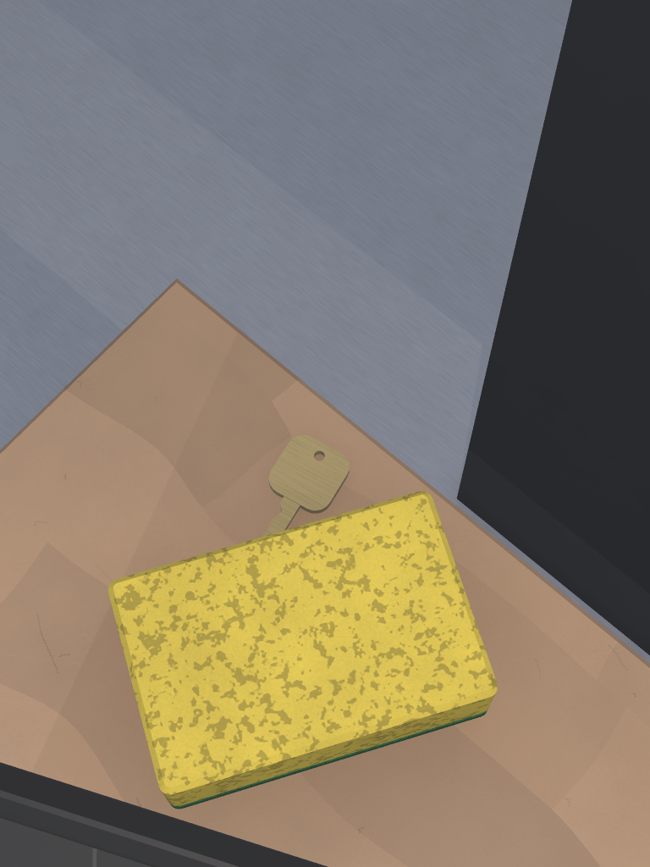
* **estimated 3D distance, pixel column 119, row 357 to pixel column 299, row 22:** 122.9 cm
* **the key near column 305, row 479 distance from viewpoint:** 56.0 cm
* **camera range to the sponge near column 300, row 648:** 50.4 cm
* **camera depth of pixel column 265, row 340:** 158.5 cm
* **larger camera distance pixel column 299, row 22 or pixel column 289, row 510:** Pixel column 299, row 22
